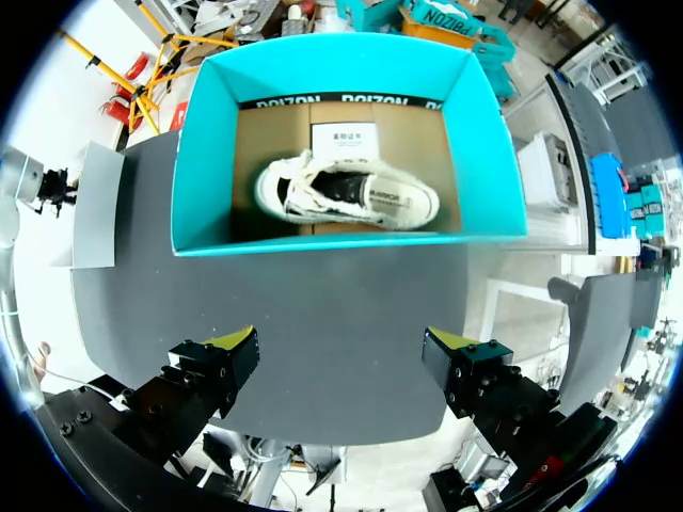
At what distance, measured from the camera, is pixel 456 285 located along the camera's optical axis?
353 millimetres

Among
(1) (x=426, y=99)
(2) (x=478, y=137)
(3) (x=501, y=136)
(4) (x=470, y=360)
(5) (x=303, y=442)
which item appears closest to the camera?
(4) (x=470, y=360)

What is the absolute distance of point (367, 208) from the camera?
254 mm

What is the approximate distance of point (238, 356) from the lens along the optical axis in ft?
0.284

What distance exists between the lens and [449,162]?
341mm

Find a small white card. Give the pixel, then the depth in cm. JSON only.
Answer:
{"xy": [344, 137], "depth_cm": 34.2}

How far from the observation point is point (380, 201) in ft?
0.998

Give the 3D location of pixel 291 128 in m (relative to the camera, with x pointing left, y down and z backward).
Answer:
(0.088, -0.217, -0.340)

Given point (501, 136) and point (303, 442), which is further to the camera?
point (303, 442)

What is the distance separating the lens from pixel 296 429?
355 mm

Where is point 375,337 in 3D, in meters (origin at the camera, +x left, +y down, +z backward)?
(-0.053, 0.138, -0.353)

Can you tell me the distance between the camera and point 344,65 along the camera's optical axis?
9.83 inches

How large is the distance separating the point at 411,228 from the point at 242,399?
17.50 inches

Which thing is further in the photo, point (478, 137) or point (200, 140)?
point (478, 137)

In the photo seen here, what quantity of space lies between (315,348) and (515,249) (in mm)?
568

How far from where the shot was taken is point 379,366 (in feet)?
1.161

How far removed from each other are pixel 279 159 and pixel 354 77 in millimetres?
186

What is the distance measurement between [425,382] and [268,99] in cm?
59.1
